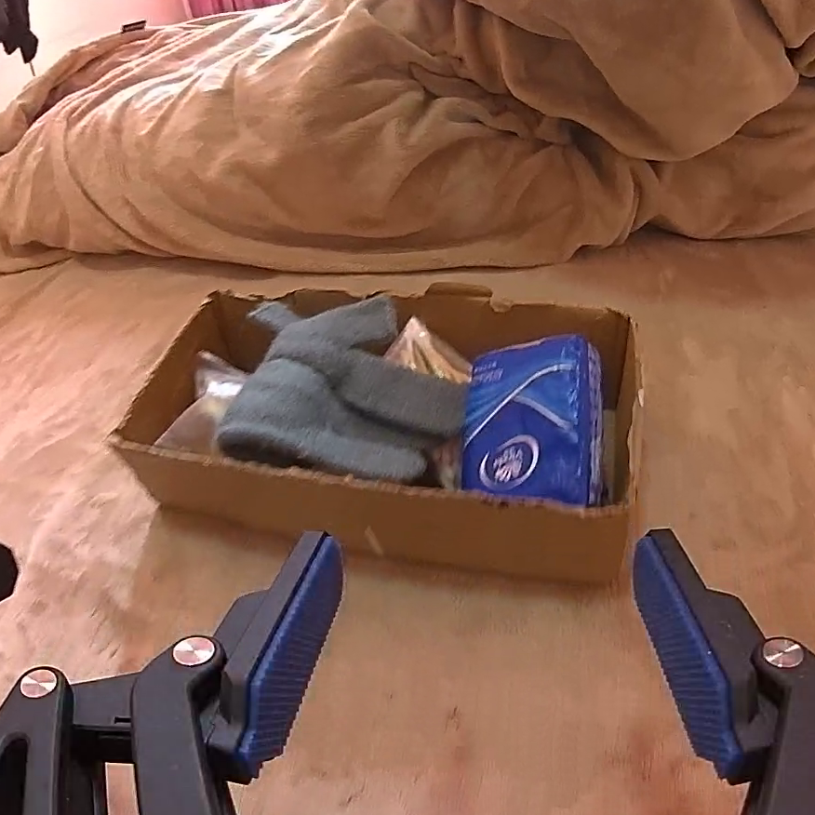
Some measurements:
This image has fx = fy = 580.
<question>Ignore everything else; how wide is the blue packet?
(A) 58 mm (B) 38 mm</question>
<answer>A</answer>
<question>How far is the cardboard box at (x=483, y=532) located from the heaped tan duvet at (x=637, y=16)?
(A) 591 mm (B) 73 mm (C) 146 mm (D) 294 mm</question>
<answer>D</answer>
